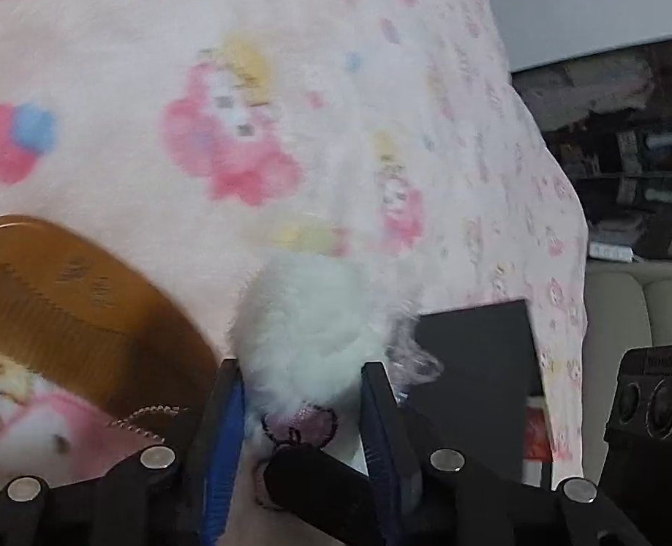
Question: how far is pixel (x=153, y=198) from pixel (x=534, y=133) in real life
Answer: about 121.3 centimeters

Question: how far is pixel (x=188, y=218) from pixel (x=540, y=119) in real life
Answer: about 209.8 centimeters

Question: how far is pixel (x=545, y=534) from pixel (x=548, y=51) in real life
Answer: about 203.2 centimeters

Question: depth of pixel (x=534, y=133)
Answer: about 113.4 centimeters

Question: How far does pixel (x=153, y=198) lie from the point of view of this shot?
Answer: about 16.1 centimeters

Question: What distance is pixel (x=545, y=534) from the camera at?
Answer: about 6.6 centimeters

